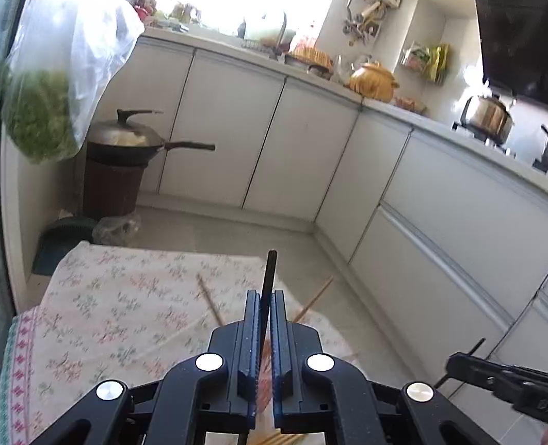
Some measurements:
Seen from the camera, of the spot at (x=381, y=328) and the brown bin @ (x=118, y=164) the further one is the spot at (x=381, y=328).
From where the picture was taken, the floral table cloth @ (x=113, y=303) is about 50.0 centimeters away.
From where the picture was taken, the spot at (x=168, y=44) is about 104.3 centimeters away.
The spot at (x=364, y=392) appears at a camera distance of 7.0 centimeters.
Of the spot at (x=469, y=228) and the spot at (x=345, y=155), the one in front from the camera's view is the spot at (x=469, y=228).
The spot at (x=411, y=237) is at a depth of 104.8 centimeters.
